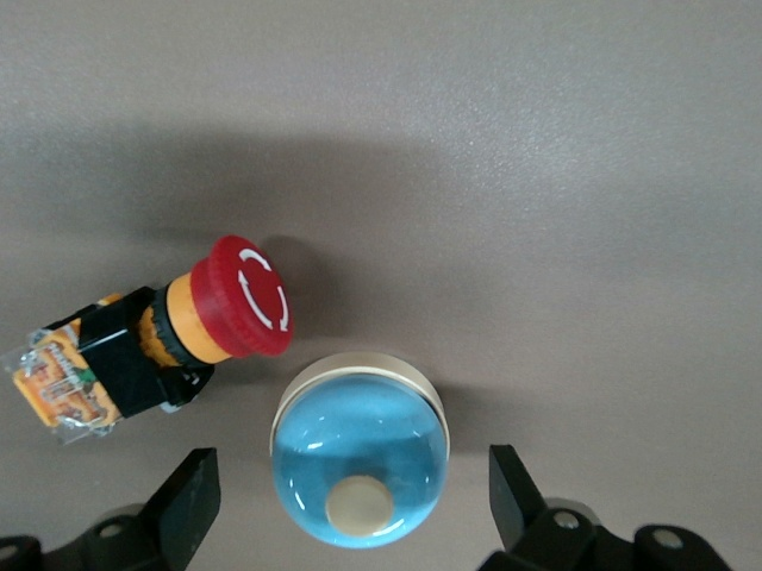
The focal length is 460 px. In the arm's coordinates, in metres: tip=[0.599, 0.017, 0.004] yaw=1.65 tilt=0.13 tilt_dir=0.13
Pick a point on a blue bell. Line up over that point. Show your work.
Blue bell: at (360, 464)
Going straight down, the gripper lands at: (353, 454)
Error right in the picture ~ 0.003 m
Error up in the picture ~ 0.013 m, after correcting for the viewing angle (in raw pixels, the point is below the landing spot)
Picture right, in the arm's axes = (cos(yaw), sin(yaw)) = (cos(1.65), sin(1.65)) = (-0.079, 0.997)
Picture up, in the arm's axes = (-sin(yaw), cos(yaw)) = (-0.997, -0.079)
Move = error right * picture right + error up * picture up = 0.003 * (-0.079, 0.997) + 0.013 * (-0.997, -0.079) = (-0.013, 0.002) m
Target = tip + move = (0.599, 0.017) + (-0.013, 0.002) = (0.586, 0.019) m
Length of the move = sqrt((-0.013)**2 + 0.002**2) = 0.013 m
Lined up already (within 0.02 m)? 0.013 < 0.02, so yes
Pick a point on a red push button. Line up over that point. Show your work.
Red push button: at (245, 299)
Going straight down, the gripper lands at: (353, 454)
Error right in the picture ~ -0.027 m
Error up in the picture ~ 0.063 m
Picture right, in the arm's axes = (cos(yaw), sin(yaw)) = (cos(1.65), sin(1.65)) = (-0.079, 0.997)
Picture up, in the arm's axes = (-sin(yaw), cos(yaw)) = (-0.997, -0.079)
Move = error right * picture right + error up * picture up = -0.027 * (-0.079, 0.997) + 0.063 * (-0.997, -0.079) = (-0.061, -0.032) m
Target = tip + move = (0.599, 0.017) + (-0.061, -0.032) = (0.538, -0.015) m
Length of the move = sqrt((-0.061)**2 + (-0.032)**2) = 0.069 m
Lined up already (within 0.02 m)? 0.069 >= 0.02, so no
